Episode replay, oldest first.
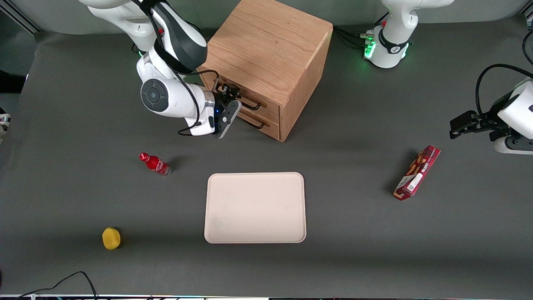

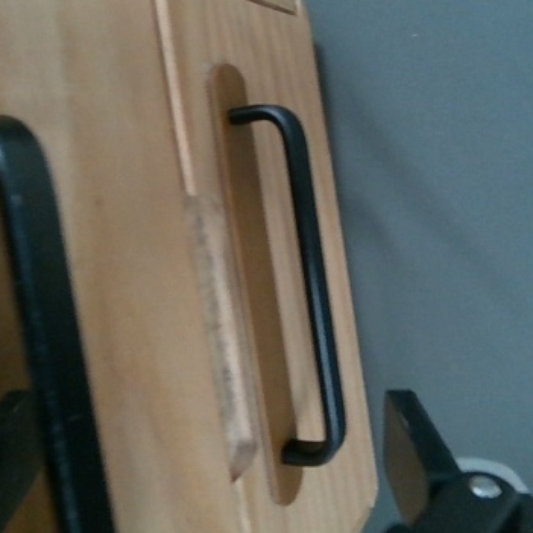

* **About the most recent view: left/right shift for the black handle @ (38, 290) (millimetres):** left 33
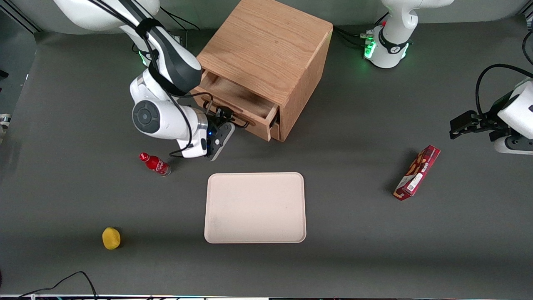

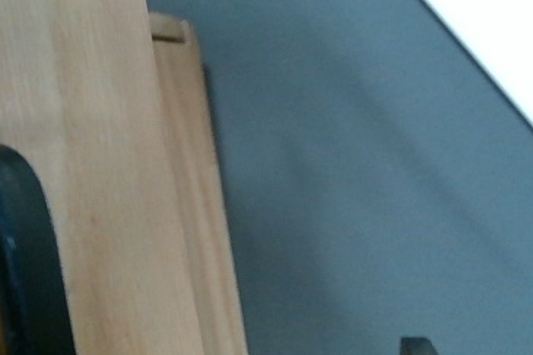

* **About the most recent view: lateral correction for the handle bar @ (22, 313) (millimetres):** left 38
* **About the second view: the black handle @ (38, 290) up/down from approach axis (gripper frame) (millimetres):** up 38
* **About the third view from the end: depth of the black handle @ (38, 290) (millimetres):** 123
